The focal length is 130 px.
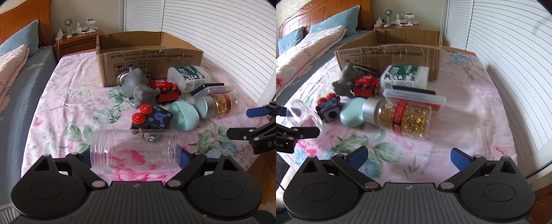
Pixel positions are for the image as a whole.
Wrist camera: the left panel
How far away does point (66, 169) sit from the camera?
8.3 centimetres

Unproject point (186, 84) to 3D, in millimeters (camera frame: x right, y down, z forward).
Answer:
(99, -61, 238)

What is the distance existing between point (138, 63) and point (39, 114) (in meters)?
0.231

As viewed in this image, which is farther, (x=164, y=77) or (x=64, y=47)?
(x=64, y=47)

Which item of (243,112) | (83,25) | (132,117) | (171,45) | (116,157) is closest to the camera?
(116,157)

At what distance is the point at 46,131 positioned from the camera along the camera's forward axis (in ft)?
0.599

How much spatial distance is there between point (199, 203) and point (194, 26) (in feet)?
2.449

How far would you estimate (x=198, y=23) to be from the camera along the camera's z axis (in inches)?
18.79

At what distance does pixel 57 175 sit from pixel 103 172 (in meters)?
0.062

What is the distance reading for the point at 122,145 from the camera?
0.383ft

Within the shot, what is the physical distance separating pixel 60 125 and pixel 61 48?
3.417 ft

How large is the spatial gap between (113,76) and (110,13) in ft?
4.728

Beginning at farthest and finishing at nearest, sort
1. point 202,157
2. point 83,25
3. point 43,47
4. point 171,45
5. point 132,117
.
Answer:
point 83,25 > point 43,47 > point 171,45 > point 132,117 > point 202,157

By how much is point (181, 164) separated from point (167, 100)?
139 mm

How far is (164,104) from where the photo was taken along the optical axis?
23.3 centimetres

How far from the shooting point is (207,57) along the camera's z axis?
0.531 meters

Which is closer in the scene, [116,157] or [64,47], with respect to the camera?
[116,157]

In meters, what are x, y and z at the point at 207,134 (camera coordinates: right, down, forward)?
(0.117, 0.031, 0.190)

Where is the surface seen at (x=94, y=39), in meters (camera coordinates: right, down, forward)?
(-0.380, -0.687, 0.962)

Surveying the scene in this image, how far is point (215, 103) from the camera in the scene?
0.613 feet

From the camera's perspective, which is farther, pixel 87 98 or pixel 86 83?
pixel 86 83

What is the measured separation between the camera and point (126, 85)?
22.4 cm

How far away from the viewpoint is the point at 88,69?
1.079 feet
